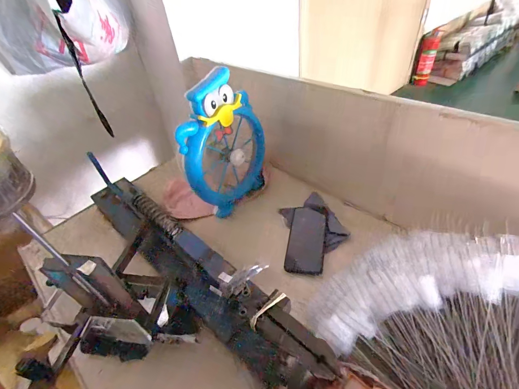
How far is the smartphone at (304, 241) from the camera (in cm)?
59.9
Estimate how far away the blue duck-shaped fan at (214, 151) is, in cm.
63.1
